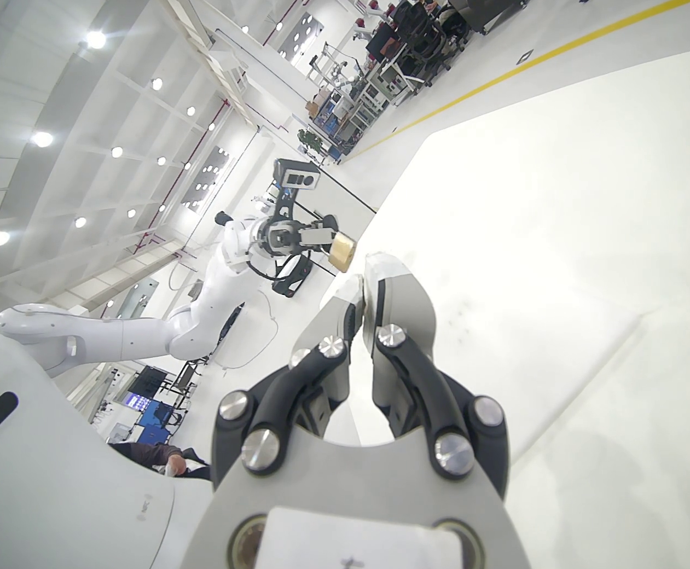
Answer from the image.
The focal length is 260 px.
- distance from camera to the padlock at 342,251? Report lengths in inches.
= 13.0
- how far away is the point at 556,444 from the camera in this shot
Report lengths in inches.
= 7.3
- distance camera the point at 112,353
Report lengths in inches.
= 20.8
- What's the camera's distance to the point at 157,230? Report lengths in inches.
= 227.0
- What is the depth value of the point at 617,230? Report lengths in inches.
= 8.4
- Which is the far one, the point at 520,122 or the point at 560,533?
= point at 520,122
